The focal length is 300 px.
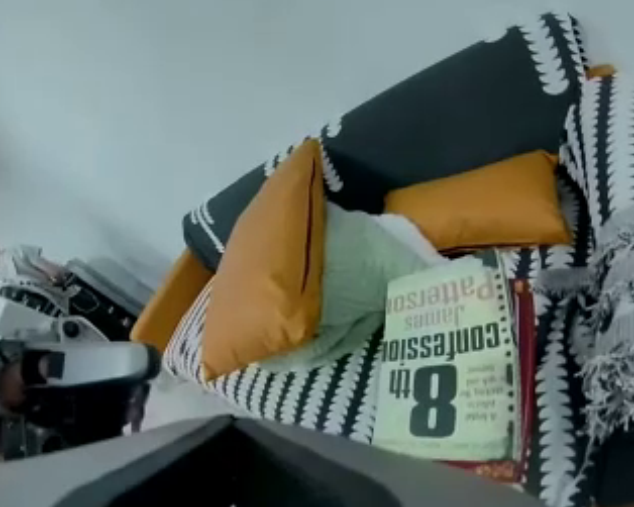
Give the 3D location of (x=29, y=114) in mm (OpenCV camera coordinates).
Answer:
(-1502, -818, 1119)

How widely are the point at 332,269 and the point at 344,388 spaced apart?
0.24 metres

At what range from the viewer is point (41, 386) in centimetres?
14.7

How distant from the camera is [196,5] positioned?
590 mm

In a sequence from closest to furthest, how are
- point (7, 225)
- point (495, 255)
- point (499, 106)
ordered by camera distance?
point (495, 255)
point (499, 106)
point (7, 225)

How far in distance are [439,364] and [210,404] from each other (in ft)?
4.65

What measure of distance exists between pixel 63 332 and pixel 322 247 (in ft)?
1.52

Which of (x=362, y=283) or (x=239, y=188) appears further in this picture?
(x=239, y=188)

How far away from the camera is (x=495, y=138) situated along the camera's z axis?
1.812 feet

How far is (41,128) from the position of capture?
1.18 metres

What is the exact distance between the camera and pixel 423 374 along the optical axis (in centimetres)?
36.9

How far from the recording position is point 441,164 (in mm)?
634

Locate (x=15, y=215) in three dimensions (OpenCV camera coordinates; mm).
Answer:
(-2870, -443, 2044)

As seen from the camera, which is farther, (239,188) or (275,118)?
(239,188)

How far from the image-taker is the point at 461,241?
0.57 m

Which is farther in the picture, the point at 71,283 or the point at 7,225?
the point at 7,225

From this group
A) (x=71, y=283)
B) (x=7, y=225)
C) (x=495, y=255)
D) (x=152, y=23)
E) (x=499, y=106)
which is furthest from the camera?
(x=7, y=225)

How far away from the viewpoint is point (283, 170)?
724 mm

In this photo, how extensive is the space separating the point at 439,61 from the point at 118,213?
6.116 feet

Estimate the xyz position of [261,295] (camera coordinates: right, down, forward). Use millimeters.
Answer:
(-93, 72, 506)

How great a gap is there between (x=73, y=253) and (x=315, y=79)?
116.17 inches

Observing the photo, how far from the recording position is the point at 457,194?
0.58 metres

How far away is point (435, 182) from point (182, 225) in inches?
46.79
